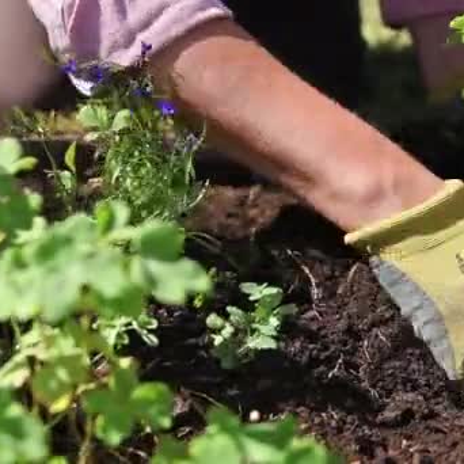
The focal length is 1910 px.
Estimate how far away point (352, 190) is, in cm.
143.3
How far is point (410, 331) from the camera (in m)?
1.455
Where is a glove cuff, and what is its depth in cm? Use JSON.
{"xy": [419, 224], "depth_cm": 141.8}
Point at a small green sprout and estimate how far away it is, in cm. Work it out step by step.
Pixel: (248, 326)
Edge pixels: (217, 357), (282, 292)
Span in the image = sqrt((282 - 217)**2 + (357 - 292)**2) = 92 px
Physical span ~ 6.8 cm
Depth = focal length * physical span / span in the image = 1910 * 6.8 / 92 = 141.2 cm
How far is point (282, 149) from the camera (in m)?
1.461
